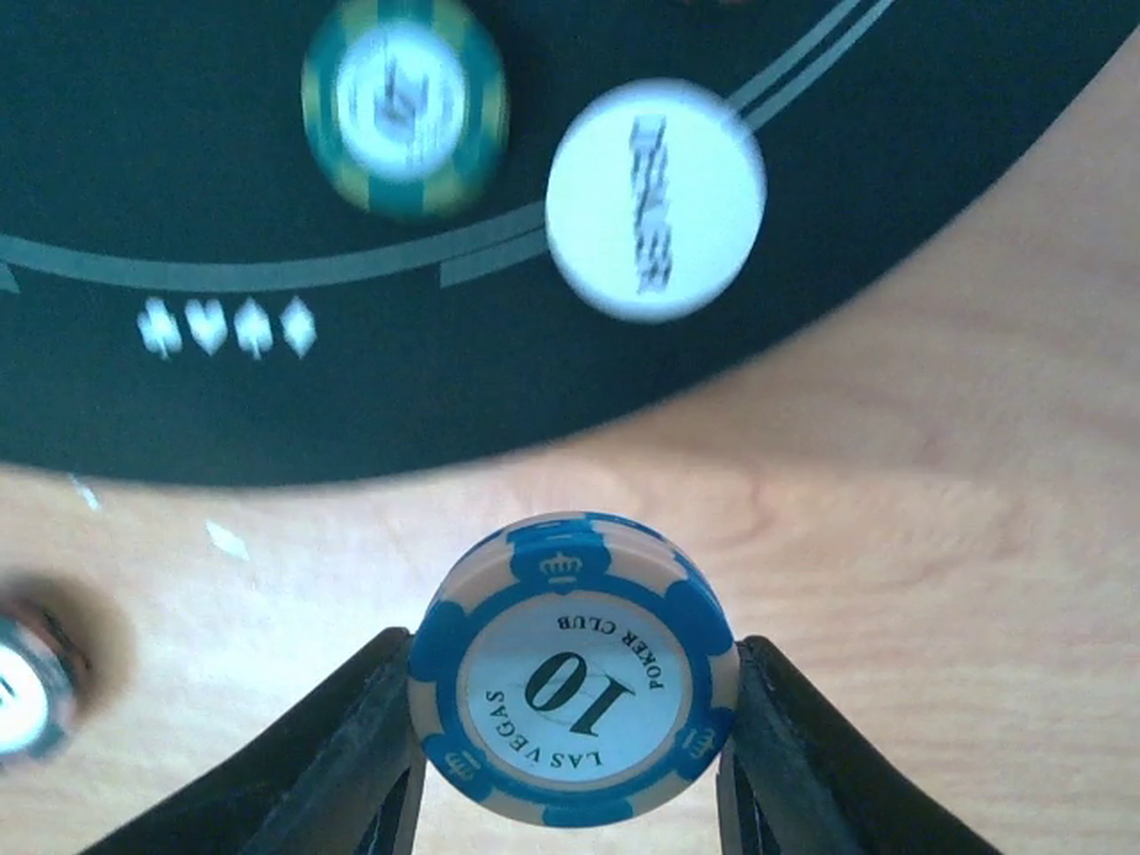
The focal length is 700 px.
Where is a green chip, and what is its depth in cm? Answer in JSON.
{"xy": [401, 79], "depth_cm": 13.7}
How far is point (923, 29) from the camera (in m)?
0.15
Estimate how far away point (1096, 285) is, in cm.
15.9
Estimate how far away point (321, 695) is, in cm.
6.7
